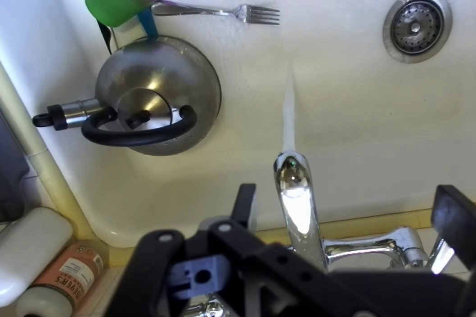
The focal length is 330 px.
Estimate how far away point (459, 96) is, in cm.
58.4
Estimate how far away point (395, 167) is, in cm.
58.2
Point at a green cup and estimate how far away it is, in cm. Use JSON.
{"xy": [120, 14], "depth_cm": 49.9}
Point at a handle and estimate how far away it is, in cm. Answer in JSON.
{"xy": [104, 137], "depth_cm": 38.9}
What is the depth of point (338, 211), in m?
0.530
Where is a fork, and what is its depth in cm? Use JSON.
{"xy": [250, 14], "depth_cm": 53.2}
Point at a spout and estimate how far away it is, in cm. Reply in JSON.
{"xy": [292, 176], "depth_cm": 24.5}
